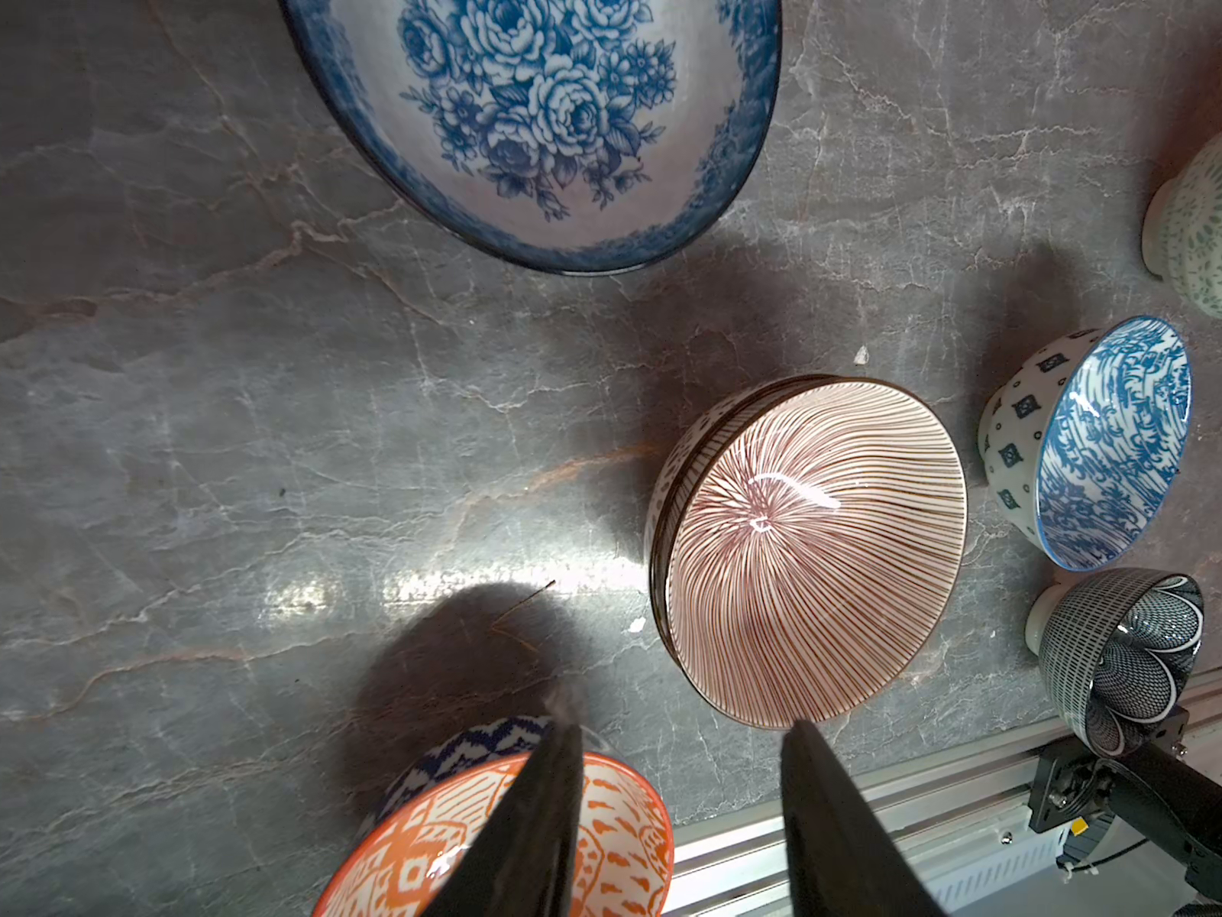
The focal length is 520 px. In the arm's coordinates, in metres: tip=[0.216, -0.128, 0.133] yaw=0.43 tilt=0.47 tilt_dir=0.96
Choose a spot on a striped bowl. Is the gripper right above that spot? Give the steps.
Striped bowl: pixel (805, 529)
Where the gripper would land: (556, 519)
Gap right in the image ≈ 0.098 m
Gap up in the image ≈ -0.009 m
Image right, in the arm's axes = (cos(yaw), sin(yaw)) = (cos(0.43), sin(0.43)) = (0.909, 0.417)
Image up, in the arm's axes = (-sin(yaw), cos(yaw)) = (-0.417, 0.909)
Move = gap right × image right + gap up × image up = 0.098 × (0.909, 0.417) + (-0.009) × (-0.417, 0.909) = (0.093, 0.033) m
Goal = tip + move = (0.216, -0.128) + (0.093, 0.033) = (0.309, -0.095) m
Distance to move = √(0.093² + 0.033²) = 0.099 m
Lined up (within 0.02 m)? 0.099 ≥ 0.02, so no
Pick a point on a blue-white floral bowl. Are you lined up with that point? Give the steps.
Blue-white floral bowl: pixel (566, 125)
Where the gripper would land: (556, 519)
Gap right in the image ≈ 0.010 m
Gap up in the image ≈ 0.130 m
Image right, in the arm's axes = (cos(yaw), sin(yaw)) = (cos(0.43), sin(0.43)) = (0.909, 0.417)
Image up, in the arm's axes = (-sin(yaw), cos(yaw)) = (-0.417, 0.909)
Move = gap right × image right + gap up × image up = 0.010 × (0.909, 0.417) + 0.130 × (-0.417, 0.909) = (-0.045, 0.122) m
Goal = tip + move = (0.216, -0.128) + (-0.045, 0.122) = (0.171, -0.006) m
Distance to move = √((-0.045)² + 0.122²) = 0.130 m
Lined up (within 0.02 m)? 0.130 ≥ 0.02, so no
